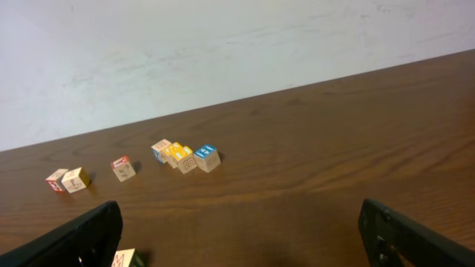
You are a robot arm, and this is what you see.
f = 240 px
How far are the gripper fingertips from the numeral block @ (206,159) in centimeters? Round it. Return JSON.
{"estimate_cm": 29}
